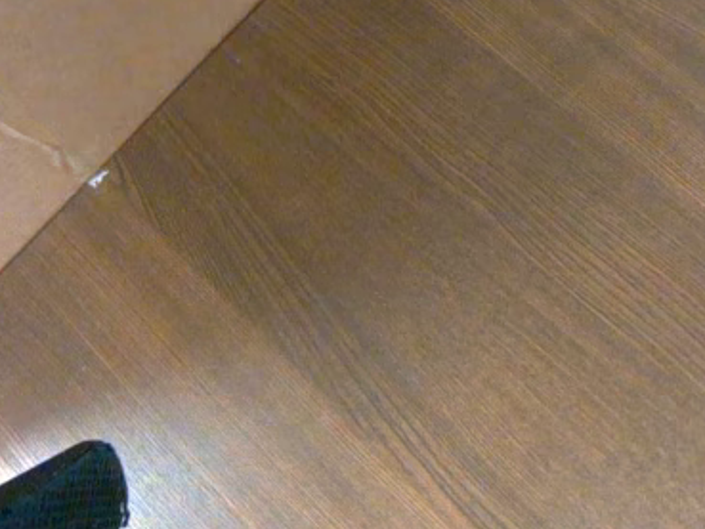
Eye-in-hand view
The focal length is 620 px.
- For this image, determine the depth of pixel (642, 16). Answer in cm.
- around 45.2 centimetres
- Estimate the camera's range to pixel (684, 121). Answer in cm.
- around 42.8 centimetres
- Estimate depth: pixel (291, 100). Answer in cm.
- around 51.2 centimetres
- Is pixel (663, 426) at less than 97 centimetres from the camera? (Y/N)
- Y
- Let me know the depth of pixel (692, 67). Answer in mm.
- around 434 millimetres
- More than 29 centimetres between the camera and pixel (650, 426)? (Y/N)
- Y
